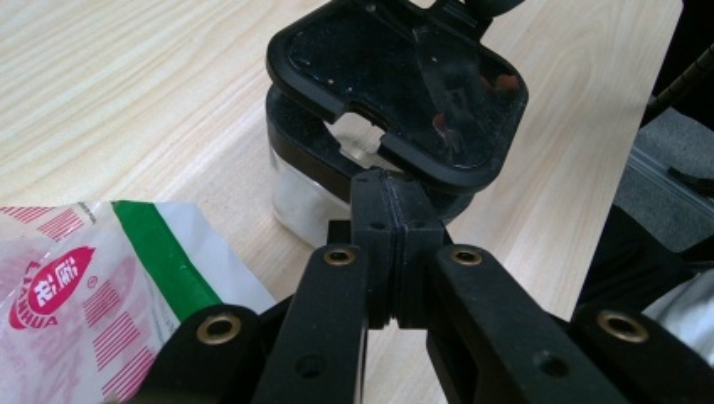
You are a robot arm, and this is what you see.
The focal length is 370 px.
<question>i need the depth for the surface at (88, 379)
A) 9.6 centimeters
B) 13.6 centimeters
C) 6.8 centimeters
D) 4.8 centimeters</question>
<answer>A</answer>
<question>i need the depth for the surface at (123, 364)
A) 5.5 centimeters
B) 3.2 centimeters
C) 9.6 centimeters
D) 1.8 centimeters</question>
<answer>C</answer>
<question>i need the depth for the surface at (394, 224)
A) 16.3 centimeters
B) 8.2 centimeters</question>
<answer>B</answer>
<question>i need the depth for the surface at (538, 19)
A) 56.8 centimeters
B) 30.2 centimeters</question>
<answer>B</answer>
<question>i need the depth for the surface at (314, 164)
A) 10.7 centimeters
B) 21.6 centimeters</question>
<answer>A</answer>
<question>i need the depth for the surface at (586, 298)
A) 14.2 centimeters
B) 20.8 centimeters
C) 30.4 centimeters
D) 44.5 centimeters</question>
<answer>C</answer>
